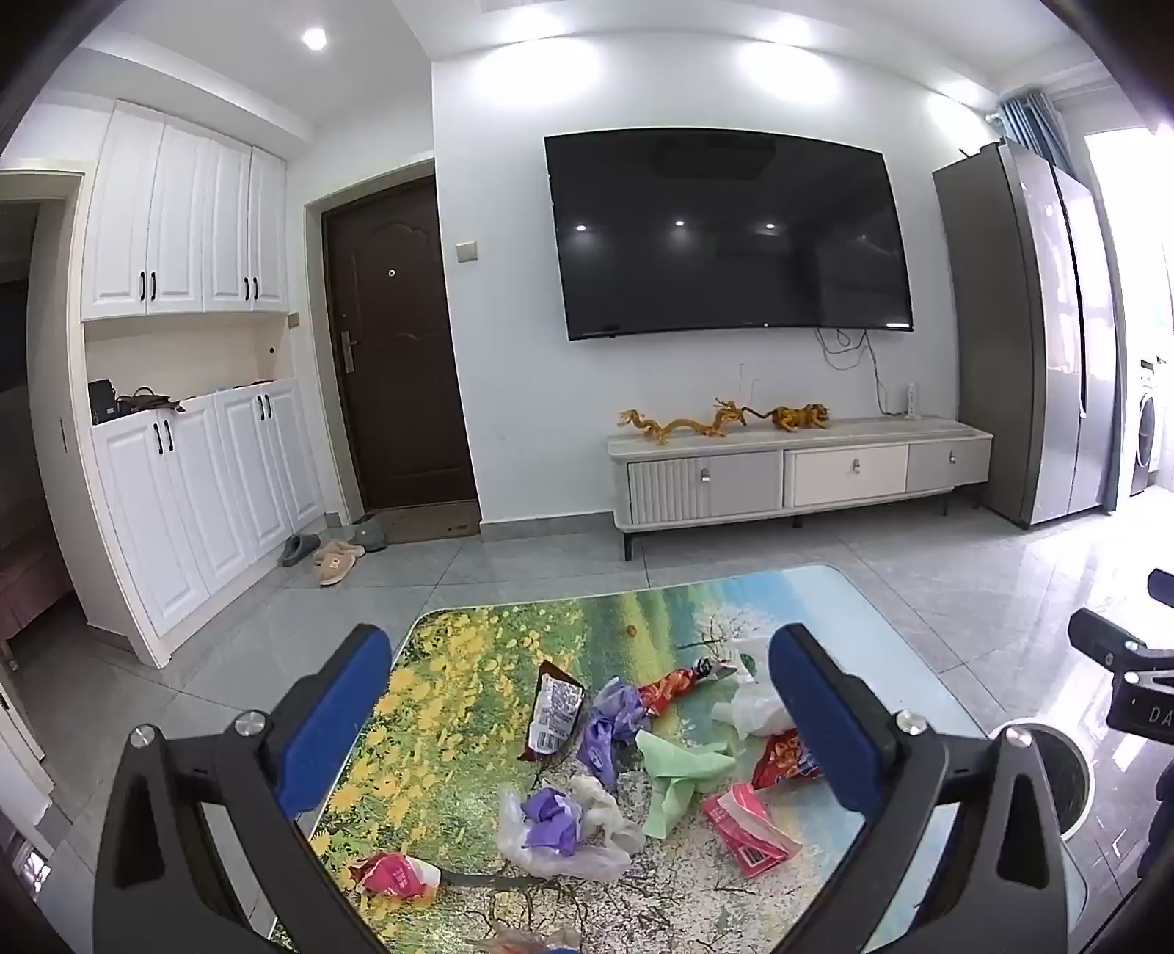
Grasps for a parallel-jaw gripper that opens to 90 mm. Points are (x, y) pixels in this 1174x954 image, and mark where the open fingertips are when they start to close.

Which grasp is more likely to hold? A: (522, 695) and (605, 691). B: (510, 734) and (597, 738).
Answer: A

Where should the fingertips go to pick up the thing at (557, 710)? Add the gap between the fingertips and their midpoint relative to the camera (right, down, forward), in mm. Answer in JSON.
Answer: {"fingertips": [[525, 713], [599, 699]], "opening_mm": 71, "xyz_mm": [-18, 200, 392]}

